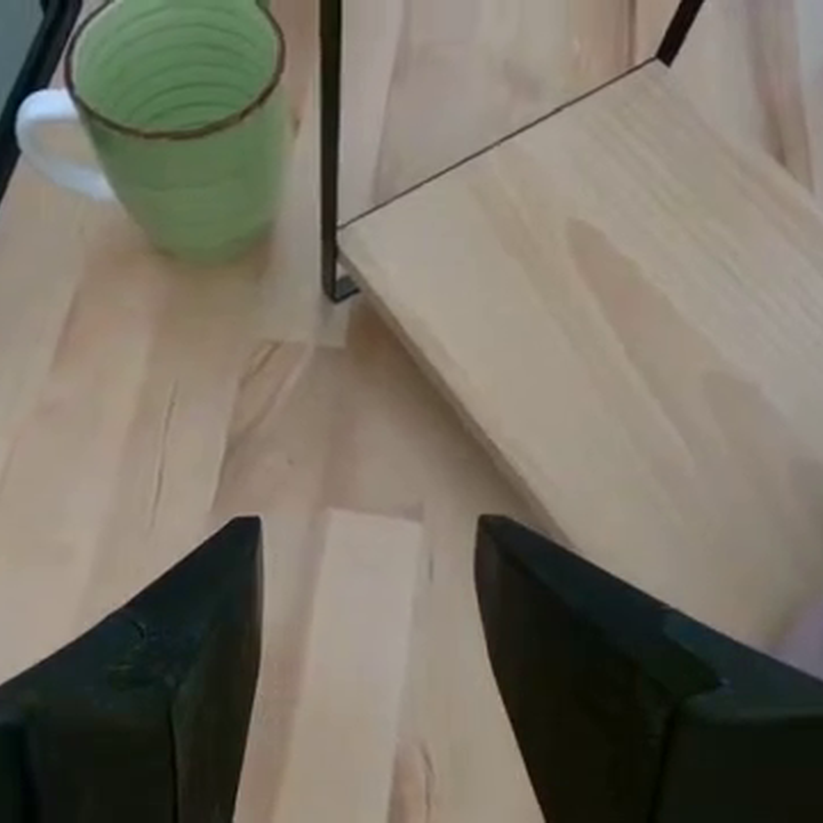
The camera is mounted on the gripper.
Query: From the camera's view, can you rule out the handle seen at [46, 106] being to the right of the green mug seen at [172, 94]?
[A] no [B] yes
Result: B
Query: If the green mug seen at [172, 94] were turned to face toward the handle seen at [46, 106], which way would it face in the image, right or left?
[A] right [B] left
Result: B
